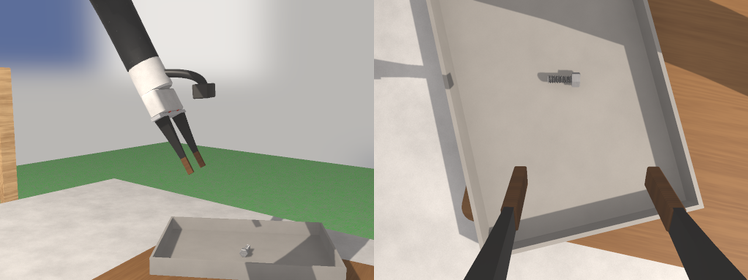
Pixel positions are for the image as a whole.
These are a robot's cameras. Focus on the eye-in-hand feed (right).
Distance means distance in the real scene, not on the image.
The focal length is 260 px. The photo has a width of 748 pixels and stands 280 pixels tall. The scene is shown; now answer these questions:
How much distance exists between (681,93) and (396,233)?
0.308 meters

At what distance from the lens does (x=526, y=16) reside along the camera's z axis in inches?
10.25

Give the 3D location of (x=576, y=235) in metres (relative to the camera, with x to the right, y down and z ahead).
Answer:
(0.013, 0.081, 0.224)

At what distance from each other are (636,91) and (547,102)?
87 millimetres

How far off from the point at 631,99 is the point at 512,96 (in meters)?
0.115

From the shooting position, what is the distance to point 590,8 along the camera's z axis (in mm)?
260

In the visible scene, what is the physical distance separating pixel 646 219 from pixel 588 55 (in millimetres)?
162

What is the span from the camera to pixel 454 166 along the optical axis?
25.7 centimetres

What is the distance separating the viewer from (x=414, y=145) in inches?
10.18

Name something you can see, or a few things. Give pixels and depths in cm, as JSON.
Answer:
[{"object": "bolt", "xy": [567, 79], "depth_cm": 24.6}, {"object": "tray", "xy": [561, 122], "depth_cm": 25.4}]

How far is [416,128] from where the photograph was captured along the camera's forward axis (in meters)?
0.260

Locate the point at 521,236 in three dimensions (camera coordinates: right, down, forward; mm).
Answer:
(-38, 91, 247)

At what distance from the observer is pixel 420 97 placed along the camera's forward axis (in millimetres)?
261

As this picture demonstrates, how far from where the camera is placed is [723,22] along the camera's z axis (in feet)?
0.855

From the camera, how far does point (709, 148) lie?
0.253 meters
